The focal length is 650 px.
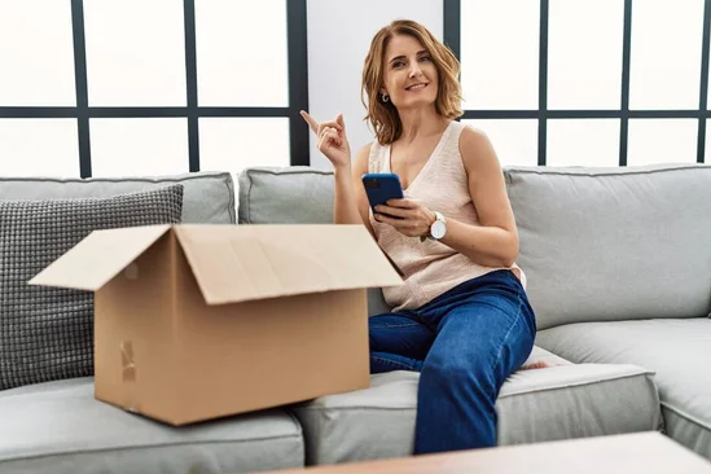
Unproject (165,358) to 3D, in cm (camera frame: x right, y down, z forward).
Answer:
(-28, 18, 94)

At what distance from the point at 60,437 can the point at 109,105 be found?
143 cm

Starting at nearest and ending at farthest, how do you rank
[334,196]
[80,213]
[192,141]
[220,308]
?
[220,308], [80,213], [334,196], [192,141]

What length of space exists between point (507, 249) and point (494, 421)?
0.45m

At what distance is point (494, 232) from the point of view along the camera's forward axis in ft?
4.73

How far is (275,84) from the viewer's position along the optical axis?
2.30m

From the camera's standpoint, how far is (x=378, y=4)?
2204mm

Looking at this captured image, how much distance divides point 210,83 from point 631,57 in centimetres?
164

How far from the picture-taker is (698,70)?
2.68 m

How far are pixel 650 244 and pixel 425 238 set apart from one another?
804 millimetres

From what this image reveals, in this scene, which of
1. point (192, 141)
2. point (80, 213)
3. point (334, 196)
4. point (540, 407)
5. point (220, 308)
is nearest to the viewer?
point (220, 308)

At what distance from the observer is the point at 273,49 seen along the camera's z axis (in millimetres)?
2284

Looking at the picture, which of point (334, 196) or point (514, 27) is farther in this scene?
point (514, 27)

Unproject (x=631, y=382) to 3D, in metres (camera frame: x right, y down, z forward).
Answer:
(0.53, 0.28, 1.26)

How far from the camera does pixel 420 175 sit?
1569 millimetres

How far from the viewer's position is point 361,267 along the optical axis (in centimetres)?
107

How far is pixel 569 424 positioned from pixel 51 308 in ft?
3.35

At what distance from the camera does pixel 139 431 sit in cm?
99

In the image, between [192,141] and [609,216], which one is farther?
[192,141]

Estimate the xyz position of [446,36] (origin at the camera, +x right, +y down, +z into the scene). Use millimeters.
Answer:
(318, -703, 2312)

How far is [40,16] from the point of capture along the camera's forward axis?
207cm

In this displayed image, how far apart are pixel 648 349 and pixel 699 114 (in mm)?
1592

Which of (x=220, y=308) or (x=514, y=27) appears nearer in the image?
(x=220, y=308)
